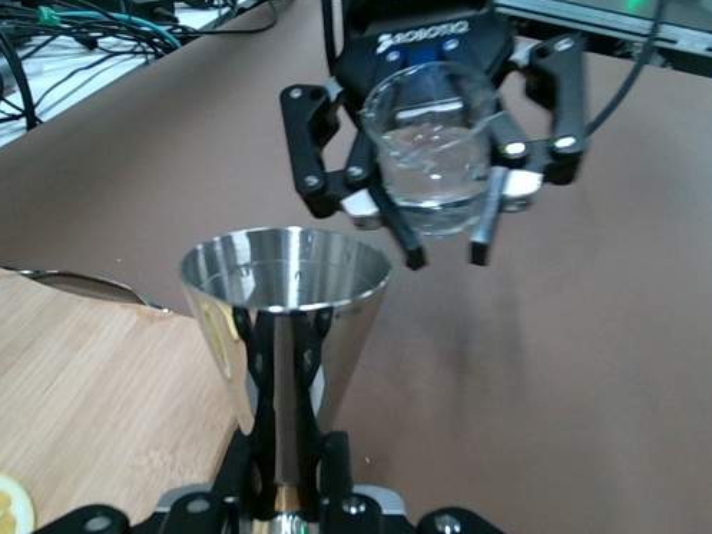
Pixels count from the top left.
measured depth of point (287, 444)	126 mm
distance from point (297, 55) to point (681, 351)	632 mm
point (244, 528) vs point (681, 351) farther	point (681, 351)
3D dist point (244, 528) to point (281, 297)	57 mm
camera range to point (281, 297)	140 mm
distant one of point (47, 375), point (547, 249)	point (547, 249)
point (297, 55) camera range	806 mm
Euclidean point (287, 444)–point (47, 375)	200 mm
